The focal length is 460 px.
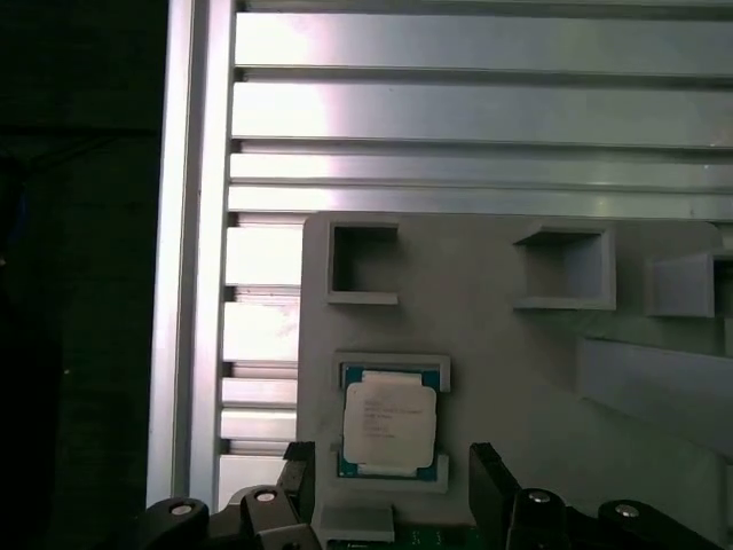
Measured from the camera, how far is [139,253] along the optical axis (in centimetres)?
109.3

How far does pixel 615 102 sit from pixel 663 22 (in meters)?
0.052

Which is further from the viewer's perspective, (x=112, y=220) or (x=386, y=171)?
(x=112, y=220)

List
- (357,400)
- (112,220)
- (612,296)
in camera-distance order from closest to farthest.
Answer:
(612,296)
(357,400)
(112,220)

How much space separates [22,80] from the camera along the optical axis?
1.121 meters

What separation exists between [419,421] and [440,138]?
0.147 m

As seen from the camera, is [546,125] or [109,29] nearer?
[546,125]

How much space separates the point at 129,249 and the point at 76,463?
0.521 meters

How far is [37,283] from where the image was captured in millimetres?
1091

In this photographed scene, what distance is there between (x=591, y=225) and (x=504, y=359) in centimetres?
7.8

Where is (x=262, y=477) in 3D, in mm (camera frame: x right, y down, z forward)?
(-53, 102, 235)

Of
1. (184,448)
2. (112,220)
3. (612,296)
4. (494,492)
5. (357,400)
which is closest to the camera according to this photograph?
(494,492)

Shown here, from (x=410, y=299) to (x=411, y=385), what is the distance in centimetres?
4.4

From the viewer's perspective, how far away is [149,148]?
3.621 ft

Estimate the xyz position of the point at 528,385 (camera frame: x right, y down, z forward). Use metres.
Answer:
(0.083, 0.054, 0.230)

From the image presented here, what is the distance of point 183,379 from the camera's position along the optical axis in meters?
0.240

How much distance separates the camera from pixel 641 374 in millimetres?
178

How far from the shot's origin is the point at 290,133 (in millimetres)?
246

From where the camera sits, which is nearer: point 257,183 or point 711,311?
point 711,311

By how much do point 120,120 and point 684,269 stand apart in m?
1.232

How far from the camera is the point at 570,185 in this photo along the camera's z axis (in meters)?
0.242

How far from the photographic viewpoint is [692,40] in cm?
24.5

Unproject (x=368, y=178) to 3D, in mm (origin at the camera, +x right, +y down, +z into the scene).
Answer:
(2, -55, 245)
